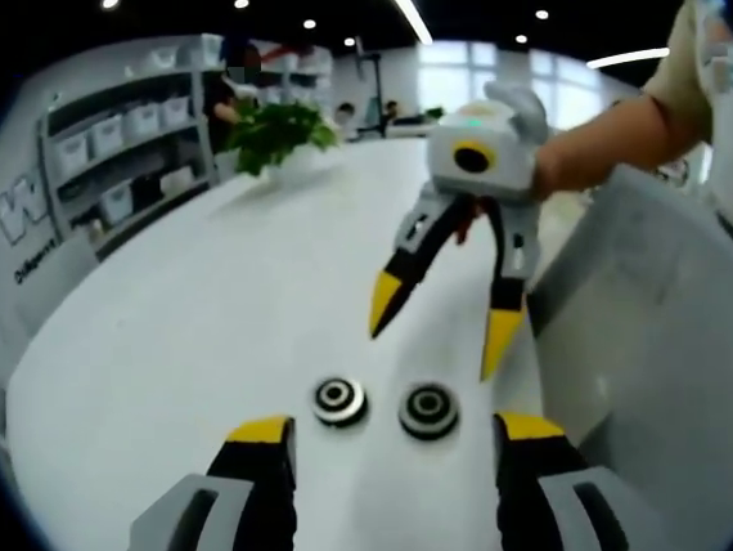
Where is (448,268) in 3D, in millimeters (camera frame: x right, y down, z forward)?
(105, -10, 343)

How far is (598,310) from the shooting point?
0.190 m

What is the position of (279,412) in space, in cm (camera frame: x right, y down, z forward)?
(-7.4, 11.1, 19.7)

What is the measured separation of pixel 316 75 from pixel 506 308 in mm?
4569

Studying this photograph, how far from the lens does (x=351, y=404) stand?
181mm

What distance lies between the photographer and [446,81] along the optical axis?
12.426ft

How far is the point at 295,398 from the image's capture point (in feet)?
0.684

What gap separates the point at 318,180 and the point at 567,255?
75.0 centimetres

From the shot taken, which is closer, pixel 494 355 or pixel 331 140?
pixel 494 355

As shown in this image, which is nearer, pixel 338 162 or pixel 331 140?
pixel 331 140

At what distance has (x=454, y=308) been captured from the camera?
0.915 feet

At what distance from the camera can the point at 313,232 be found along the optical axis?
1.585 feet

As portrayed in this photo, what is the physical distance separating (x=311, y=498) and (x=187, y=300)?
33.7 centimetres

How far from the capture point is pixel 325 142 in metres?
0.755

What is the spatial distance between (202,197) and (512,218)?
1.191 metres

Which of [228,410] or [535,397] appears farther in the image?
[228,410]

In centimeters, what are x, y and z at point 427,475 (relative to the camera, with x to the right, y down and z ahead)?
(3.8, 13.3, 14.3)

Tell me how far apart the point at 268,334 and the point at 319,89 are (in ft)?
14.642

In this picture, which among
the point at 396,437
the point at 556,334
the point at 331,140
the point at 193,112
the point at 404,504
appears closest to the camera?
the point at 404,504

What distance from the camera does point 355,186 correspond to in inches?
28.27

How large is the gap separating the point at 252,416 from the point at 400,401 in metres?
0.126

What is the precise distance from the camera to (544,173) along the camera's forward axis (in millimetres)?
183

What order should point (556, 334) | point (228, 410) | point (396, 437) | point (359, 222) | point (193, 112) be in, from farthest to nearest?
point (193, 112) → point (359, 222) → point (556, 334) → point (228, 410) → point (396, 437)
